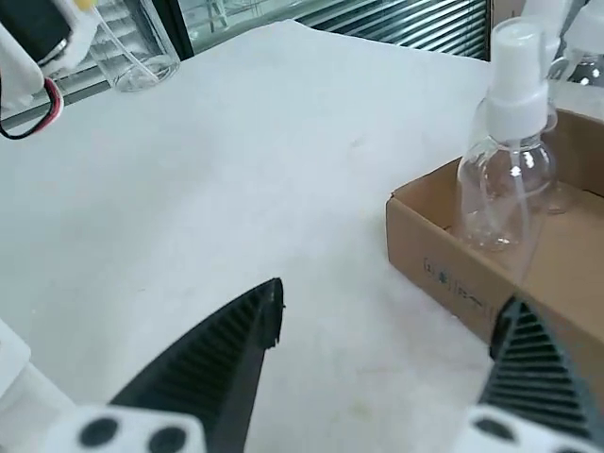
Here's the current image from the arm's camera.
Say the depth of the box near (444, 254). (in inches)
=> 8.5
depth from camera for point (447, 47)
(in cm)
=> 112.8
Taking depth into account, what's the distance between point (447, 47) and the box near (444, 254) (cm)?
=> 107.5
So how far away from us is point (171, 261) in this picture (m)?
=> 0.318
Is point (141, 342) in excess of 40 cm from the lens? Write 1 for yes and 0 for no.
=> 0
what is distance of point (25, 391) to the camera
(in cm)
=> 24.6
